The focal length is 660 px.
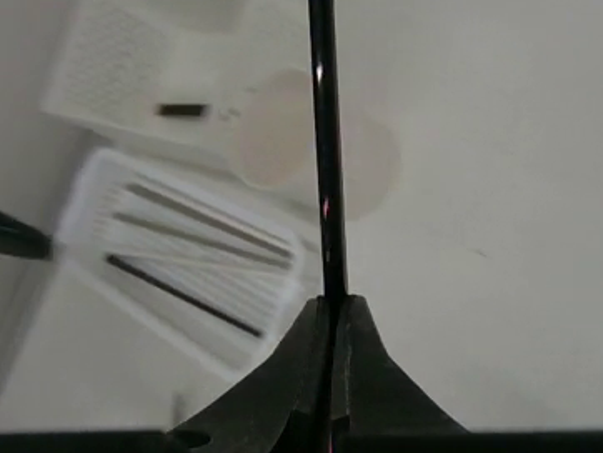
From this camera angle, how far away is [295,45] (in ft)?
1.451

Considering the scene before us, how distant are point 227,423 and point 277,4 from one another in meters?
0.378

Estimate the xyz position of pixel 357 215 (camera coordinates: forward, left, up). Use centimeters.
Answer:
(43.6, -3.8, 0.7)

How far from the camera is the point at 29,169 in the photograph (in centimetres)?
74.7

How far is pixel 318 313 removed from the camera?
0.424 ft

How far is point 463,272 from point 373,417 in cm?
31.2

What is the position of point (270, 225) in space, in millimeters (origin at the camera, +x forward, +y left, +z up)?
(432, 19, 1)

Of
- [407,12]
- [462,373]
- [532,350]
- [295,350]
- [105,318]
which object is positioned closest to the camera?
[295,350]

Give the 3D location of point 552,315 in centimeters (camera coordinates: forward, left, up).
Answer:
(34.1, -13.4, -4.8)

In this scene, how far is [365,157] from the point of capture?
1.361 feet

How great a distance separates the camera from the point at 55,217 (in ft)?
2.467

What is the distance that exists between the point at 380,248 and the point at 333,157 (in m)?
0.293

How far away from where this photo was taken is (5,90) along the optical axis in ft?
2.292

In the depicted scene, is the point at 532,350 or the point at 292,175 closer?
the point at 532,350

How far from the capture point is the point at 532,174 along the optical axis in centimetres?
36.7

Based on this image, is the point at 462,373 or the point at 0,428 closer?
the point at 462,373

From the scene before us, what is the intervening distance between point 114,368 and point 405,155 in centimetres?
31.0

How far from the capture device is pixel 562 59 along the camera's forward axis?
0.371 metres

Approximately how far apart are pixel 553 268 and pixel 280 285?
7.55 inches

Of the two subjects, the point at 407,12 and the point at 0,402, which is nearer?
the point at 407,12

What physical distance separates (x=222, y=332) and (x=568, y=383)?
0.254 m

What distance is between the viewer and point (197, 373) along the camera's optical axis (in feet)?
1.642

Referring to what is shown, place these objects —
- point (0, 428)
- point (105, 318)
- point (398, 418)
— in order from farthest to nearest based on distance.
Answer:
point (0, 428) > point (105, 318) > point (398, 418)
